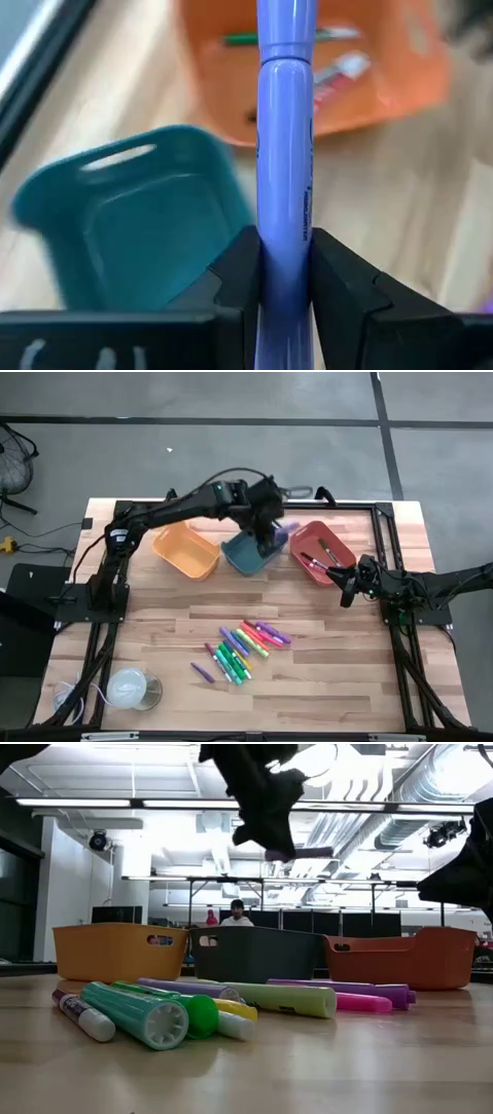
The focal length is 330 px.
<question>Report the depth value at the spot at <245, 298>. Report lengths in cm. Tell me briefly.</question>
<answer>Roughly 6.3 cm.</answer>
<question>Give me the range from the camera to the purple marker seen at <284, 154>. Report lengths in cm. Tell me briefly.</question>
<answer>Roughly 8.3 cm.</answer>
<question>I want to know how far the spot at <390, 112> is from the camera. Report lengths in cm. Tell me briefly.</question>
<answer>29.1 cm.</answer>
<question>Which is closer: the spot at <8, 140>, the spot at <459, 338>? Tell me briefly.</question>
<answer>That's the spot at <459, 338>.</answer>
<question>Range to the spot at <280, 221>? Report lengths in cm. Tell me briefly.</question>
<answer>The camera is 8.4 cm from the spot at <280, 221>.</answer>
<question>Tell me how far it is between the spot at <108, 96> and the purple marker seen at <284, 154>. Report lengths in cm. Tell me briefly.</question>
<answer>Looks like 27.2 cm.</answer>
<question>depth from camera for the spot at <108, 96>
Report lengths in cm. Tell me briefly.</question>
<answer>30.8 cm, roughly.</answer>
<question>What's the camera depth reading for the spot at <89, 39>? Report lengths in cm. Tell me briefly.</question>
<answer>About 31.5 cm.</answer>
